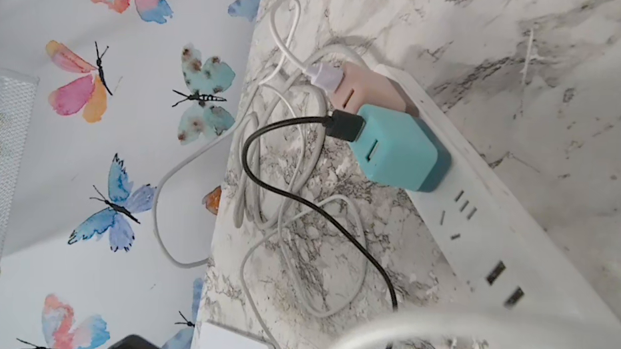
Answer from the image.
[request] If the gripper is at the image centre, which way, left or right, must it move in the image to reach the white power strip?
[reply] right
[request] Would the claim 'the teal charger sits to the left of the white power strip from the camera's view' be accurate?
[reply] yes
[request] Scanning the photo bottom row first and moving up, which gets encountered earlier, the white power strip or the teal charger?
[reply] the white power strip
